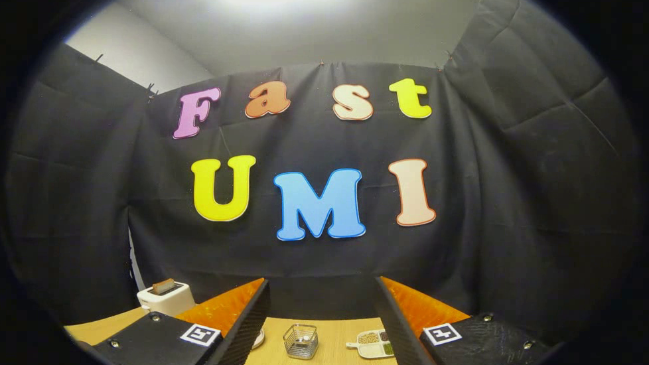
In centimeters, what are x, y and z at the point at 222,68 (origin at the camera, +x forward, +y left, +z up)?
(197.8, 114.9, 152.9)

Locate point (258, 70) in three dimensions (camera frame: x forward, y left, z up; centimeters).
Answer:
(95.3, 33.5, 67.7)

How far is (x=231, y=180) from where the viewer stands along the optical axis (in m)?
0.807

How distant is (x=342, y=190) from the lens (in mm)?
769

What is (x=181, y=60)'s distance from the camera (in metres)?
1.531

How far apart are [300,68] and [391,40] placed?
1332 mm

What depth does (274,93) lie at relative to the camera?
89.8cm

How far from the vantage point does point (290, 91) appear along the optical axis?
35.19 inches

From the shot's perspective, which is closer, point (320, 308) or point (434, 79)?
point (320, 308)

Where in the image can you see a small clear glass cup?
[300,340]

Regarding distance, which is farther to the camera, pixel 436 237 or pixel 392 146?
pixel 392 146

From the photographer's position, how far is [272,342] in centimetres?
43.3

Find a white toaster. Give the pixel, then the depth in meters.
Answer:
[166,297], 0.436 meters

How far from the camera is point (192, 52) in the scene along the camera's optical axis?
161.0cm

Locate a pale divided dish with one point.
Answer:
[373,344]

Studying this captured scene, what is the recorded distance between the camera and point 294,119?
2.797ft

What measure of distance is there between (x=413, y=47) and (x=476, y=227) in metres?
1.949

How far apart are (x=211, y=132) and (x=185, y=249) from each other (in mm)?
606

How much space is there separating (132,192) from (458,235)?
1.578m

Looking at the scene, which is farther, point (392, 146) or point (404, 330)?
point (392, 146)
